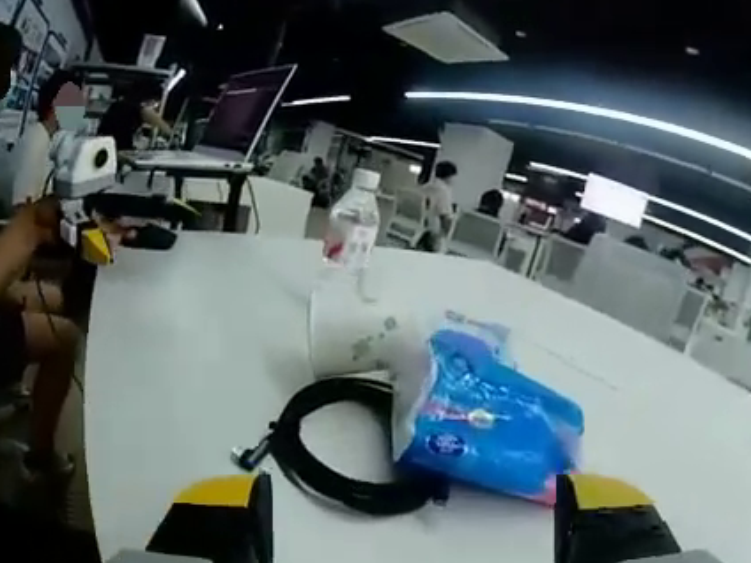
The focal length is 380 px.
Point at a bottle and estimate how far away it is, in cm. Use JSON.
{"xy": [355, 216], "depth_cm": 42.5}
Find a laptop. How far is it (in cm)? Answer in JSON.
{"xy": [243, 108], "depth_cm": 74.3}
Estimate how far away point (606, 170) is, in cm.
459.7
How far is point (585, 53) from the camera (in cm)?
275.4
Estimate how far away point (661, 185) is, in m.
4.263
